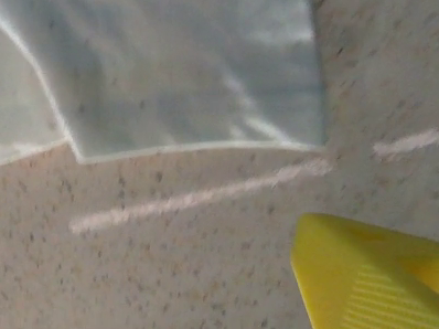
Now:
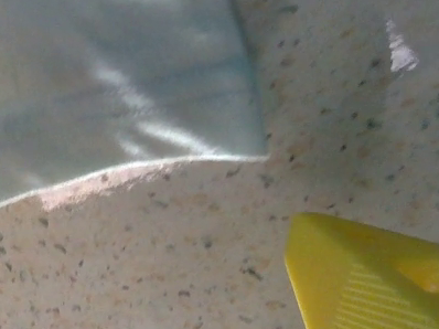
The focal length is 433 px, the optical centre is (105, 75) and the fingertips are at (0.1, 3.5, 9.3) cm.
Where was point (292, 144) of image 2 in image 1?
[341, 147]
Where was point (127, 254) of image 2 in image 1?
[211, 210]
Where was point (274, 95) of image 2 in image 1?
[333, 114]
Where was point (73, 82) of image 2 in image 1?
[208, 84]
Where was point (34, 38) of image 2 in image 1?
[191, 53]
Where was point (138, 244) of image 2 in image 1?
[221, 203]
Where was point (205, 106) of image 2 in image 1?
[290, 112]
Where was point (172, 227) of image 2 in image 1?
[248, 194]
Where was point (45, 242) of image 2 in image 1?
[155, 192]
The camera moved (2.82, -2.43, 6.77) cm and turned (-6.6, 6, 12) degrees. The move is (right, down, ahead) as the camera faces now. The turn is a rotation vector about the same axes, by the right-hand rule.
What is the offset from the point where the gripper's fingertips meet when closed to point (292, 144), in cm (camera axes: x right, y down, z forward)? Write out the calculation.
In image 1: (341, 147)
Lens distortion: small
Corrected for the turn = (341, 147) rotated by (6.6, -6, -12) degrees = (288, 51)
Parallax in y = 51 - 144 = -93 px
Pixels from centre = 51 - 75 = -24 px
Depth = (focal length * move down - pixels from centre * move ahead) / parallax = (433 * (-2.43) - (-24) * 6.77) / (-93) = (-1052.19 - (-162.48)) / (-93) = -889.71 / (-93) = 9.6 cm
Right of the camera = (x - centre x) * depth / focal length = (292 - 105) * 9.6 / 433 = 4.1 cm
Down from the camera = (y - centre y) * depth / focal length = (144 - 75) * 9.6 / 433 = 1.5 cm
From the fingertips = (right, down, depth) - fingertips = (4.1, 1.5, 9.6) - (0.1, 3.5, 9.3) = (4.0, -2.0, 0.3) cm
Would the fingertips close on that exact spot? maybe
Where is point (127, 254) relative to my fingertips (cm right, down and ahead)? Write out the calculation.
In image 1: (211, 210)
Lens distortion: small
Corrected for the turn = (211, 210) rotated by (6.6, -6, -12) degrees = (181, 136)
Parallax in y = 136 - 254 = -118 px
Pixels from centre = 136 - 75 = 61 px
Depth = (focal length * move down - pixels from centre * move ahead) / parallax = (433 * (-2.43) - 61 * 6.77) / (-118) = (-1052.19 - 412.97) / (-118) = -1465.16 / (-118) = 12.4 cm
Right of the camera = (x - centre x) * depth / focal length = (127 - 105) * 12.4 / 433 = 0.6 cm
Down from the camera = (y - centre y) * depth / focal length = (254 - 75) * 12.4 / 433 = 5.1 cm
From the fingertips = (right, down, depth) - fingertips = (0.6, 5.1, 12.4) - (0.1, 3.5, 9.3) = (0.5, 1.6, 3.1) cm
Would the fingertips close on that exact spot? no
